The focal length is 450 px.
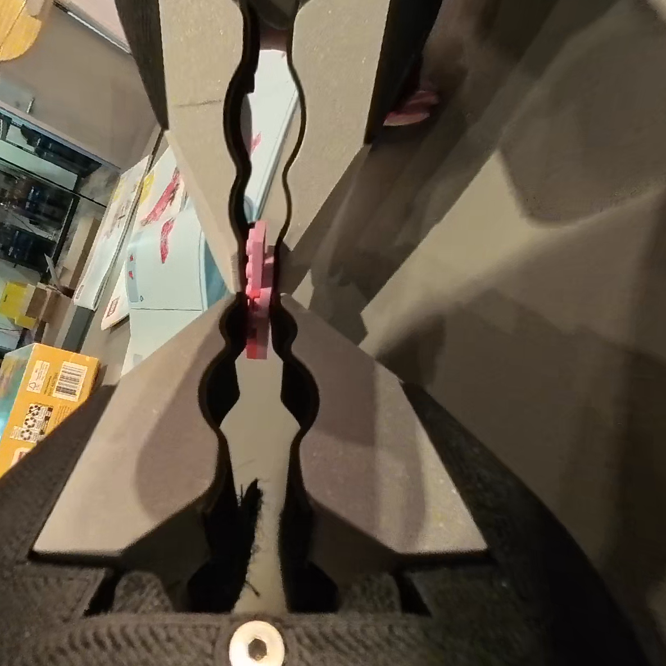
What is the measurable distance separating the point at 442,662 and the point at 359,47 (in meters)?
0.140

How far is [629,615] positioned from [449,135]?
0.504ft

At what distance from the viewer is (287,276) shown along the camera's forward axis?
0.162 meters

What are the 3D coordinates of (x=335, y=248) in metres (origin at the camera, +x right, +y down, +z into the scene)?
(-0.002, -0.038, 0.207)

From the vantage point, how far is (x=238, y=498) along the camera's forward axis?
19.5 centimetres

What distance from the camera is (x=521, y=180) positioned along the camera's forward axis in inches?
5.97

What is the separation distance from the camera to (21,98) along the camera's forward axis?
340.2 cm

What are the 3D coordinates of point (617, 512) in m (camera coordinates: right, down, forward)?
(0.059, 0.039, 0.107)

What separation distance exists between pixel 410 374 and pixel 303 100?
9.1 cm

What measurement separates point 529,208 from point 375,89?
58 millimetres

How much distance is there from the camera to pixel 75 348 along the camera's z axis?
1.676 feet

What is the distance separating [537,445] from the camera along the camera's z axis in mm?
123

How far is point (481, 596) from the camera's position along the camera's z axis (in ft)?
0.205

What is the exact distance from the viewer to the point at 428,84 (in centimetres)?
19.3

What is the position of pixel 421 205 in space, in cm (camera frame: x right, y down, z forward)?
(3.1, -4.7, 17.8)

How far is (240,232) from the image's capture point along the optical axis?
15.1 centimetres
